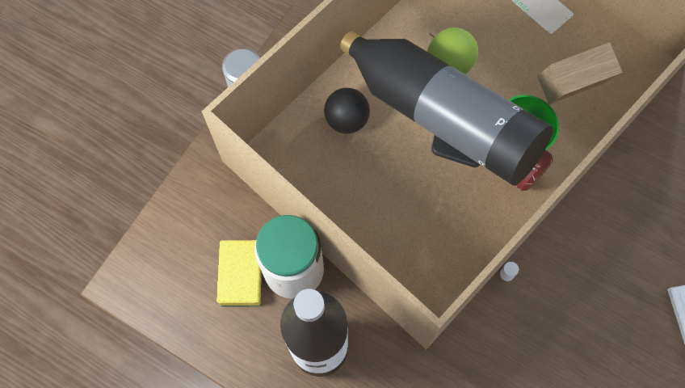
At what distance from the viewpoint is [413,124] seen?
3.807ft

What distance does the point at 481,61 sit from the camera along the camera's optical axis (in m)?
1.195

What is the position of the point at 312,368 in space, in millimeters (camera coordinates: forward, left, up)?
(958, 37, -214)

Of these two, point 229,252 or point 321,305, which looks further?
point 229,252

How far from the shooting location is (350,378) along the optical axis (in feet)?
3.416

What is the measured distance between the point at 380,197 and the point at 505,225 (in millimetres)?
182

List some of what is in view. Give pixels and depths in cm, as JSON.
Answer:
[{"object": "bottle", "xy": [451, 105], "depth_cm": 98.1}, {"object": "jar", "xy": [289, 255], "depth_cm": 95.9}]

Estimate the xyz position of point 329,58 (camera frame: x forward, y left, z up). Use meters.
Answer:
(1.170, 0.020, 0.203)

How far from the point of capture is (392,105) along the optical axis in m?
1.044

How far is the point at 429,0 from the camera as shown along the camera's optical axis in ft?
4.041

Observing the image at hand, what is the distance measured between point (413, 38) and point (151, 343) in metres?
0.962

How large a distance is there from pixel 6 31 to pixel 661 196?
166.9 cm

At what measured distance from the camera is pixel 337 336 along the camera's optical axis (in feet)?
2.821

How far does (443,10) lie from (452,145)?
12.36 inches

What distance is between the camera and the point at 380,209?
1.117m

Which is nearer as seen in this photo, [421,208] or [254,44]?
[421,208]

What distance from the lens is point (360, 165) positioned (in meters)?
1.140

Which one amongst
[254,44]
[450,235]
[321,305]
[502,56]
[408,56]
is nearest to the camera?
[321,305]
